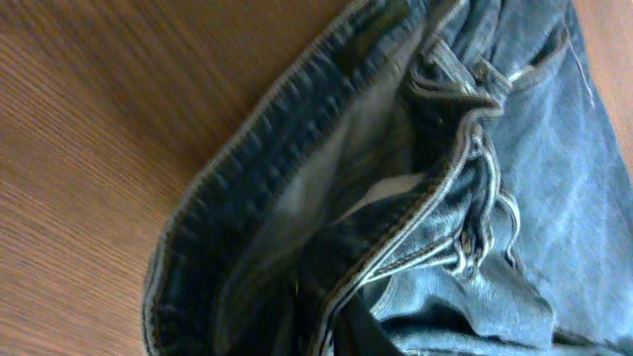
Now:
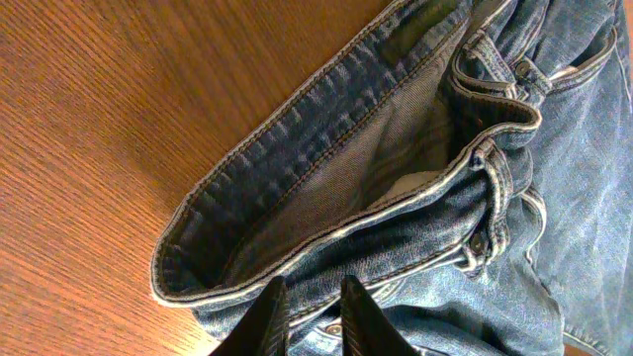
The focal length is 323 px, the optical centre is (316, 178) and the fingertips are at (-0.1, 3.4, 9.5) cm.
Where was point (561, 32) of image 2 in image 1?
[514, 33]
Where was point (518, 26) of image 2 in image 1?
[472, 29]
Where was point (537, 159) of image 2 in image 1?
[509, 158]
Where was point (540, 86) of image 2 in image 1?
[500, 86]
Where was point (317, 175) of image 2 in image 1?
[289, 190]
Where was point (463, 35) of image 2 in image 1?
[417, 40]
